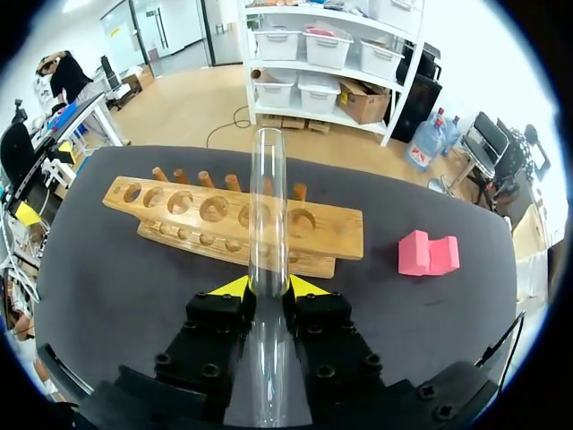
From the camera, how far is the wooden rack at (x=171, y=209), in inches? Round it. 5 inches
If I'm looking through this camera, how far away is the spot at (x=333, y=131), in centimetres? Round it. 145 centimetres
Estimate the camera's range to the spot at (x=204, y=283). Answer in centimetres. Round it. 18 centimetres
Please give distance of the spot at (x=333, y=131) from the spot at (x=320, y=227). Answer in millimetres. 1562 millimetres
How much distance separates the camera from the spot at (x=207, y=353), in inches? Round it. 2 inches
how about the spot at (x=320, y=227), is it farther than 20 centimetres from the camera no
